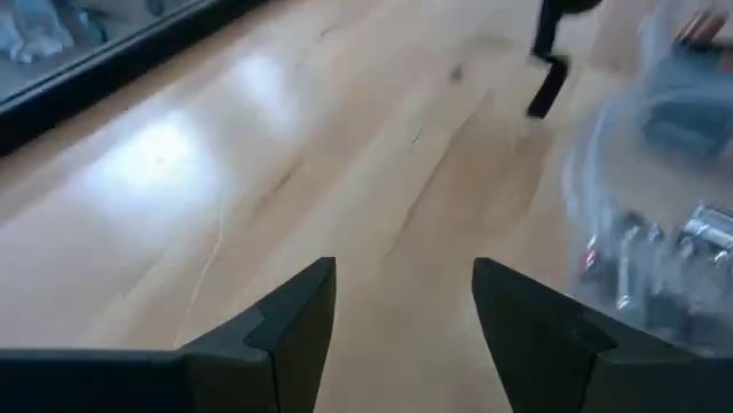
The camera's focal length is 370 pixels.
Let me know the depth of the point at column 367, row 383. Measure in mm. The point at column 367, row 383 sits about 128 millimeters away.
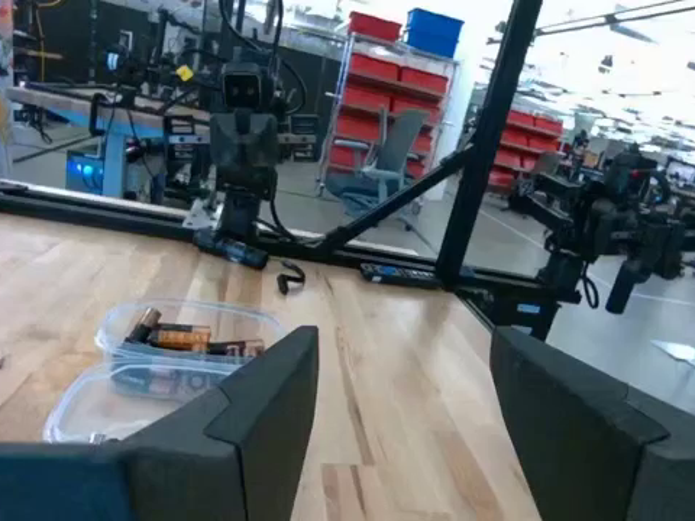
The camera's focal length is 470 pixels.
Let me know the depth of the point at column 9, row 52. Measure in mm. The point at column 9, row 52 sits about 2629 millimeters away.
